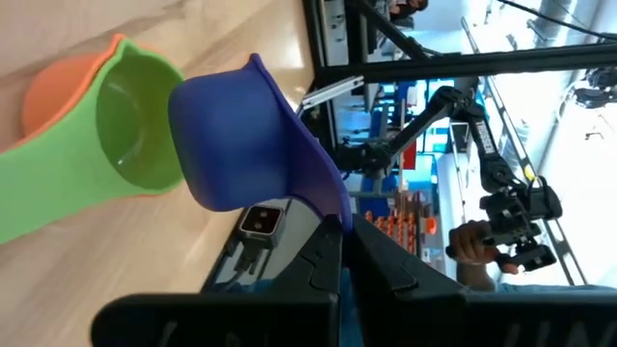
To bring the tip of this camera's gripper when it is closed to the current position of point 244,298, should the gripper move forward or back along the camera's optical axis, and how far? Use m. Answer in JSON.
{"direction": "back", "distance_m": 0.074}

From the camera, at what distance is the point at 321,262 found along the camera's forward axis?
0.070 metres

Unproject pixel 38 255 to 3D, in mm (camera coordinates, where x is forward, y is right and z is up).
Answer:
(168, -148, -43)

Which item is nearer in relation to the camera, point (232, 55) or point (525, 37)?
point (232, 55)

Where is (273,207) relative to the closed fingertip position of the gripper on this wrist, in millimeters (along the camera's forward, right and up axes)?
(275, -56, -19)

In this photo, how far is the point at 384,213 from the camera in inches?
142.61

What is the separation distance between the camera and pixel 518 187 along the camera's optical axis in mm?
650

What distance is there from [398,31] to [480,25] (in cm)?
469.3

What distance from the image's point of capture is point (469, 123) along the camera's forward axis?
0.771 metres

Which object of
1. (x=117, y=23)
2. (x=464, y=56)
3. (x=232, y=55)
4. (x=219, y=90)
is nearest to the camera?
(x=219, y=90)

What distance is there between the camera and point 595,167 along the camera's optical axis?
2993mm

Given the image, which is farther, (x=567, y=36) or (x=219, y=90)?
(x=567, y=36)

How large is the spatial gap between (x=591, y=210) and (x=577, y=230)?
235 millimetres

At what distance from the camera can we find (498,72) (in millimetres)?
597

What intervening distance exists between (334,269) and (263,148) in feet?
0.211

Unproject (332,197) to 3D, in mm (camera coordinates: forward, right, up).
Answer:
(106, 7, -7)

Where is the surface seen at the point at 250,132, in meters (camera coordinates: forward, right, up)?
(0.115, -0.022, 0.016)

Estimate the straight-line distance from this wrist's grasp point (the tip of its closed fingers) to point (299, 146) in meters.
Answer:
0.034

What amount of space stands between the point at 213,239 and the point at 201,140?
0.794ft

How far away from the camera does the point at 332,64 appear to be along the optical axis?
74.4 centimetres

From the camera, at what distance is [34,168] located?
121 millimetres

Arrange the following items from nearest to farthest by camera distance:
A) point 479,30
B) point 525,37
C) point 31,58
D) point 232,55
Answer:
point 31,58 → point 232,55 → point 525,37 → point 479,30

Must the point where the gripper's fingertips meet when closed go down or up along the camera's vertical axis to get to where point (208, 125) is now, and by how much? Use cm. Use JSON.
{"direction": "up", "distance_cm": 3.7}

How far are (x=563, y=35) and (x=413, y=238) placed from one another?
2665 millimetres

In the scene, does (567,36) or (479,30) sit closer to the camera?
(567,36)

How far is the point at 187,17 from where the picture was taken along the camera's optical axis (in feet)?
0.919

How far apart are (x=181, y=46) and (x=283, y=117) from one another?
0.681 ft
